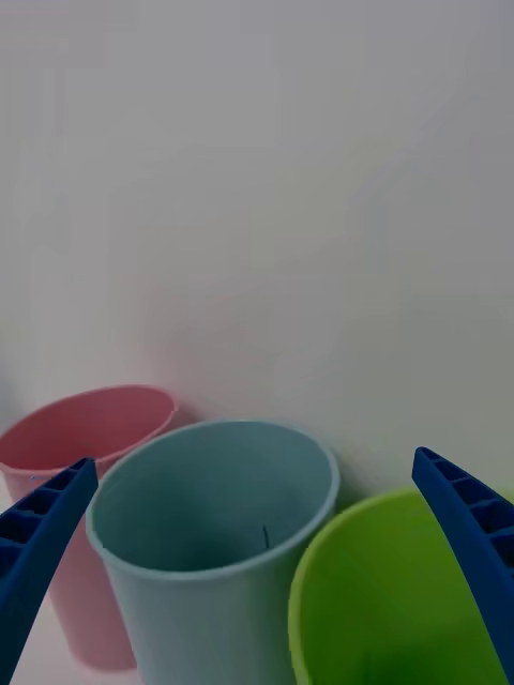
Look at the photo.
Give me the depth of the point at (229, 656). 226 mm
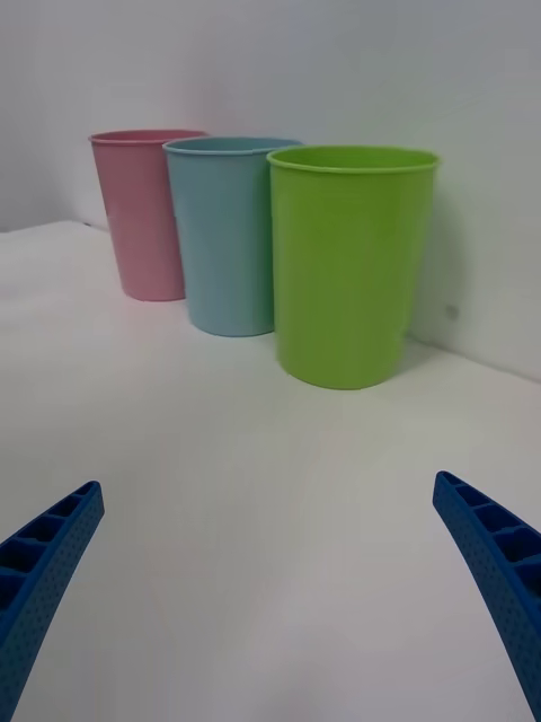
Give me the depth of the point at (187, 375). 505 mm
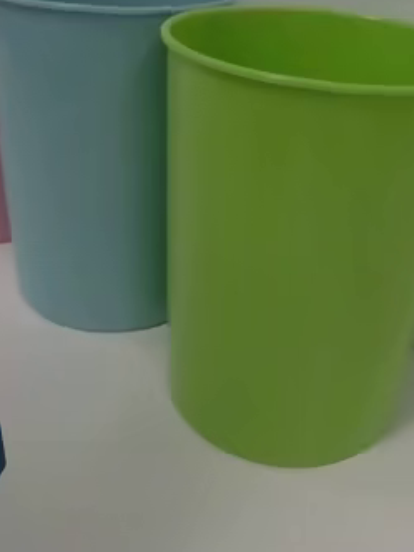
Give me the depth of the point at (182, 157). 312 mm
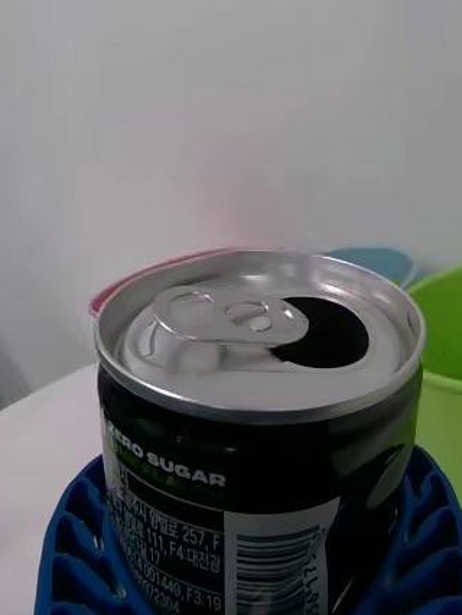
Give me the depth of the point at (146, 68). 586 mm
